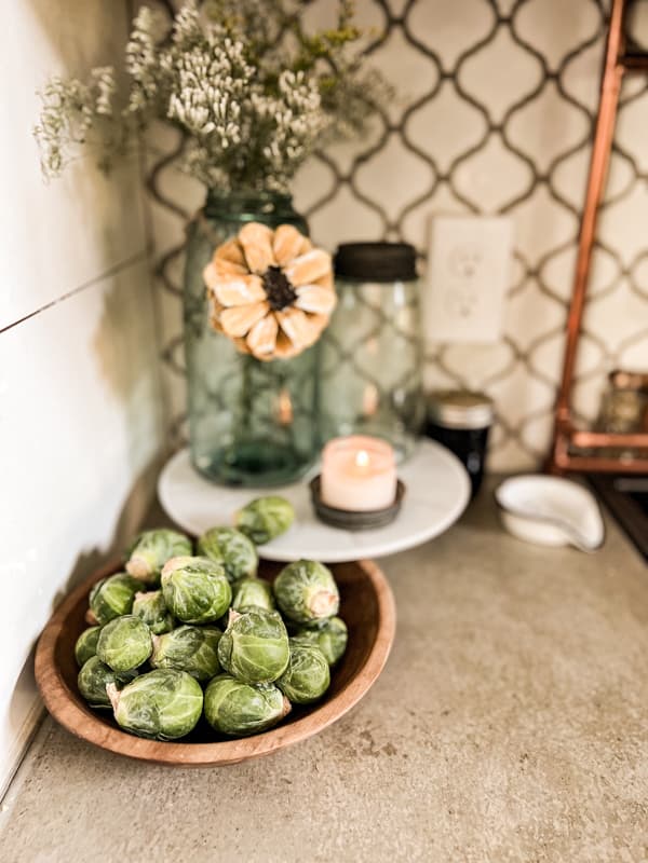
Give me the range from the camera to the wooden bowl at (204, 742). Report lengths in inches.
25.1 inches.

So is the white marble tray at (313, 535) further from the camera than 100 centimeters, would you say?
No.

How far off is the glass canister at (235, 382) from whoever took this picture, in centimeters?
84.0 centimeters.

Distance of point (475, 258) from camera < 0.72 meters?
No.

